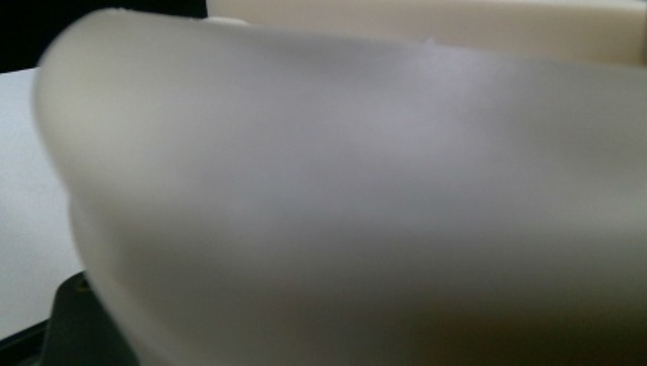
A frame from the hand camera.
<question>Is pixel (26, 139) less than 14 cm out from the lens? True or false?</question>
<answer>false</answer>
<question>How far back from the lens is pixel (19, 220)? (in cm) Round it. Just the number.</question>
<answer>17</answer>
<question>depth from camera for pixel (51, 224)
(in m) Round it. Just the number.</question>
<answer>0.17</answer>
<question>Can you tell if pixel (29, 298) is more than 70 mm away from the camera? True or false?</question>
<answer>true</answer>
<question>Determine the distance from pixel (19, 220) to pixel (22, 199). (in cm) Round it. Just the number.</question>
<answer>2</answer>
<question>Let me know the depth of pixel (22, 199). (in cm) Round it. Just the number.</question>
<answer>18</answer>
